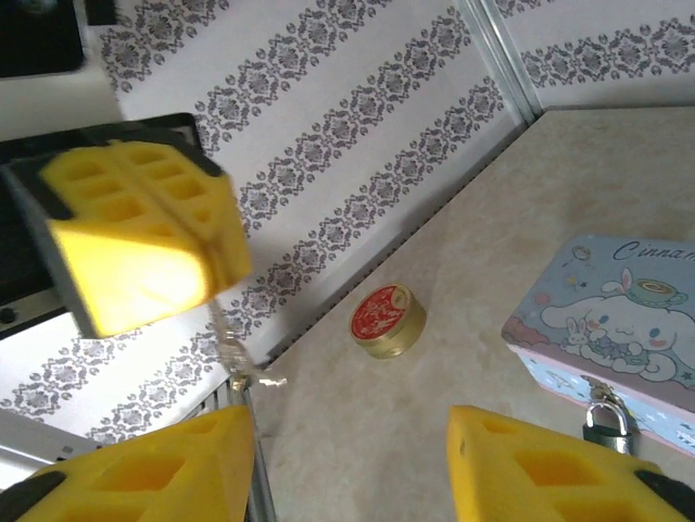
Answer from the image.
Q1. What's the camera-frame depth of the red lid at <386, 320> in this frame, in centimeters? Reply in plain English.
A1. In this image, the depth of the red lid at <386, 320> is roughly 54.0 centimetres.

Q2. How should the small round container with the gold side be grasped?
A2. Gently, by its sides.

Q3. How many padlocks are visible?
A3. One padlock.

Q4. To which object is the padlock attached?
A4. The padlock is attached to the front of the box decorated with a cartoon character.

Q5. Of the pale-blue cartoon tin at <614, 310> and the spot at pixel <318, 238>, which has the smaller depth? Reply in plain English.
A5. In the depth comparison of the pale-blue cartoon tin at <614, 310> and the spot at pixel <318, 238>, the closer one is the pale-blue cartoon tin at <614, 310>.

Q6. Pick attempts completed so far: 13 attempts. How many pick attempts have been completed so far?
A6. So far, 13 pick attempts have been completed.

